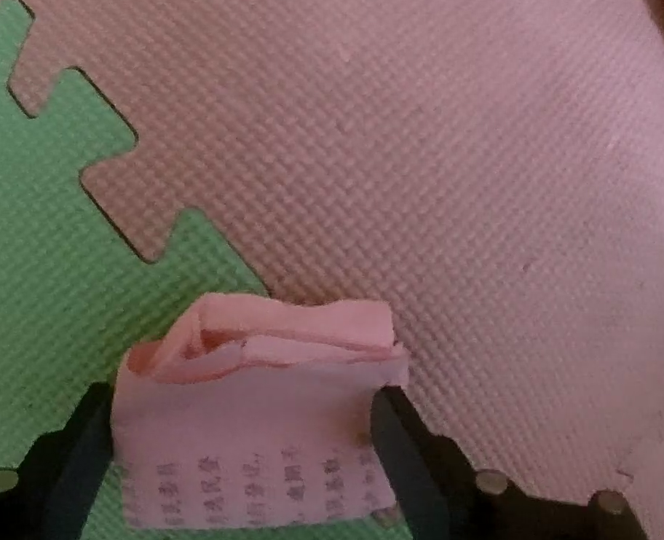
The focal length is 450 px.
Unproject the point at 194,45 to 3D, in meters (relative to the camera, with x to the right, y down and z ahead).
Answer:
(-0.035, -0.062, 0.108)

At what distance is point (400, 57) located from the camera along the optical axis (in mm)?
119

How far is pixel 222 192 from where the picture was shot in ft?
0.365

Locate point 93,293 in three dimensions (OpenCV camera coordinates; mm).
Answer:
(-62, 6, 106)

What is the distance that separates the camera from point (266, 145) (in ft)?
0.370

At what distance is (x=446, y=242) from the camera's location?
0.124 m

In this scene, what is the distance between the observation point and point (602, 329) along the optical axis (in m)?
0.139

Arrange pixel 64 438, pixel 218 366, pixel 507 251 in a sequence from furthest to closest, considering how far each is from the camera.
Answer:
pixel 507 251 → pixel 218 366 → pixel 64 438

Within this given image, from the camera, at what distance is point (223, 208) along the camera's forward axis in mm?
112

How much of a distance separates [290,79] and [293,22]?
0.018m

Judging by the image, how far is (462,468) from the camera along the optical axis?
79 mm

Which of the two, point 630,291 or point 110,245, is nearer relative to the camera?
point 110,245

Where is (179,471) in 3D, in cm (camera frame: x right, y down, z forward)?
(-3.6, 5.0, 9.8)

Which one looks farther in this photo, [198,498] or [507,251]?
[507,251]

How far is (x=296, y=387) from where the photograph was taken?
0.105 m

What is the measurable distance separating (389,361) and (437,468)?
36mm

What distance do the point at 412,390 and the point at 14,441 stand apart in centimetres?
12.0

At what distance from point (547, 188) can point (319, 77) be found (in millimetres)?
79

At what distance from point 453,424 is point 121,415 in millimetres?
95

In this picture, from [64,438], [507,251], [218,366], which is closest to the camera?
[64,438]

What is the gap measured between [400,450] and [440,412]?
0.131 feet

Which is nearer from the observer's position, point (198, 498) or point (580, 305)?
point (198, 498)

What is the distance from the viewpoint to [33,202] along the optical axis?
101 mm
